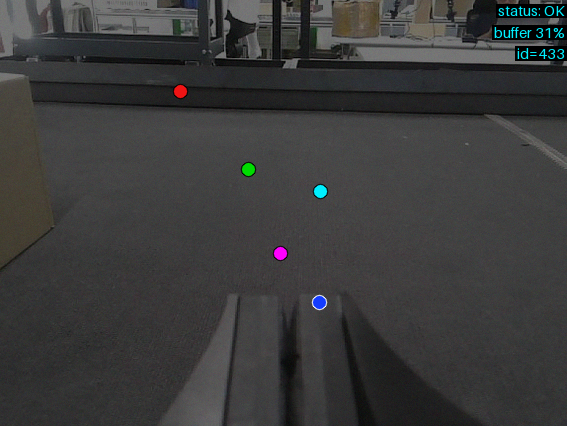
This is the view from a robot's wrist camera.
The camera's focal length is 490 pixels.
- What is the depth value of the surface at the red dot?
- 980 millimetres
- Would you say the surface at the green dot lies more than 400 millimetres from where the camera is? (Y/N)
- Y
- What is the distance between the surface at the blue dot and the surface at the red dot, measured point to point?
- 936 millimetres
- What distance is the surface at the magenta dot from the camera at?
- 459 millimetres
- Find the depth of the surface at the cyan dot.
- 600 millimetres
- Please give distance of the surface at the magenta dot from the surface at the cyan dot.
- 163 millimetres
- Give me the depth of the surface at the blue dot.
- 109 millimetres
